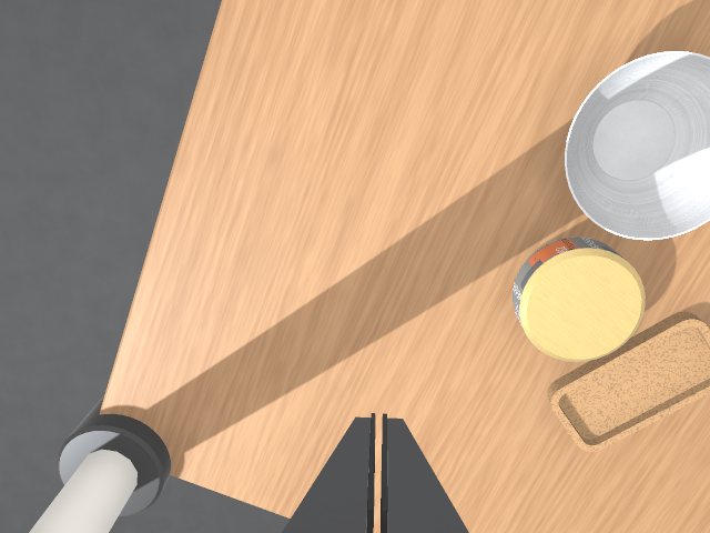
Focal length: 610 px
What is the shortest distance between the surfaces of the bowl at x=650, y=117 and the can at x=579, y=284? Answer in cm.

2.0

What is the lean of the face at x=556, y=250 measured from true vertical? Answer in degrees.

1

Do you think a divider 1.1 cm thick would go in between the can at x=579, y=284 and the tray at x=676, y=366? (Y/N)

Y

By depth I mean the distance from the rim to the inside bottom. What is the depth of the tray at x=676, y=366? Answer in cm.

0.8

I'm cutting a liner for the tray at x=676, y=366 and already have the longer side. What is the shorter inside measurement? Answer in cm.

5.3

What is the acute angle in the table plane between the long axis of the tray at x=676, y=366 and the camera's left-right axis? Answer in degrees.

36

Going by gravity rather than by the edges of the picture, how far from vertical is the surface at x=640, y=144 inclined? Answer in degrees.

90

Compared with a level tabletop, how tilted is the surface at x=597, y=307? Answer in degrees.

0

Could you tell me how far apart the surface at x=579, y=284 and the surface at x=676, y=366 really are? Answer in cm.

12.0

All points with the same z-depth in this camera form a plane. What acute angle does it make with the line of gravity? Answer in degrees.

71

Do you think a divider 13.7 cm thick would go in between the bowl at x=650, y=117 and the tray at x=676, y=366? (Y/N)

N

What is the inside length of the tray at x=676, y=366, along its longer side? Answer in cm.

11.5

